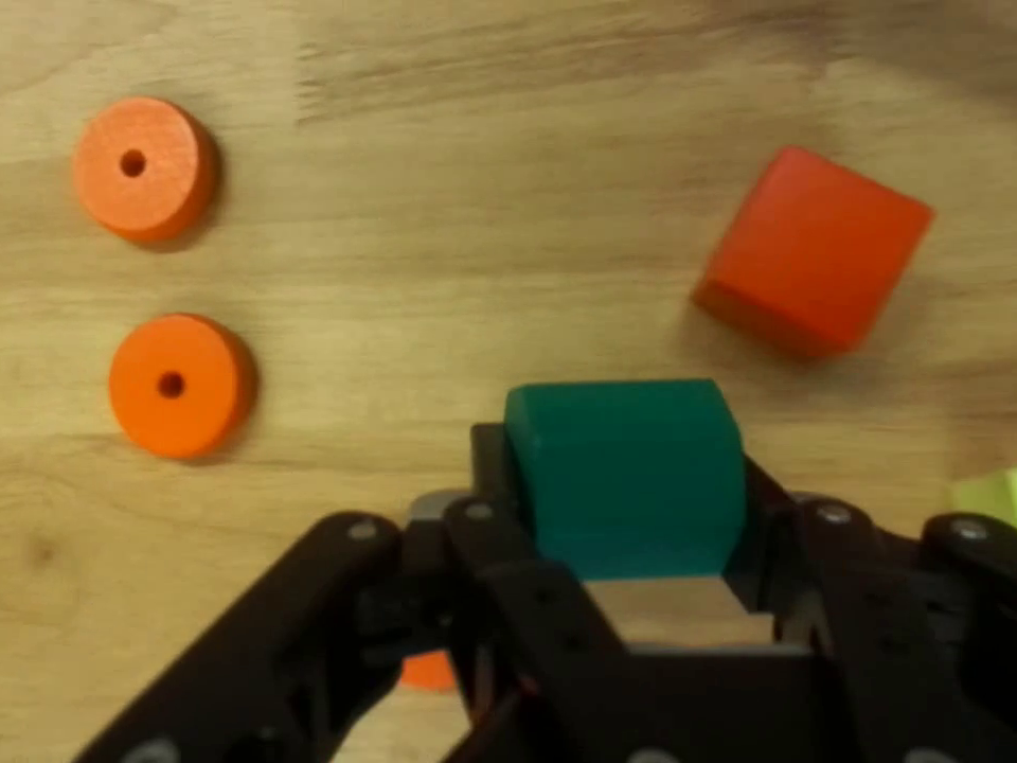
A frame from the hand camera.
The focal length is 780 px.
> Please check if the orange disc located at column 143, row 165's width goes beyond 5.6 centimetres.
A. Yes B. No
B
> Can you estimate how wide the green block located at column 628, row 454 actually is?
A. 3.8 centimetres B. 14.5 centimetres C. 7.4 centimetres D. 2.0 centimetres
A
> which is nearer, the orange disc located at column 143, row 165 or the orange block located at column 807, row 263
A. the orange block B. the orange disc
A
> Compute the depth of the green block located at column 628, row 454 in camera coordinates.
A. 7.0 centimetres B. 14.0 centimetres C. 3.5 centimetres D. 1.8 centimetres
B
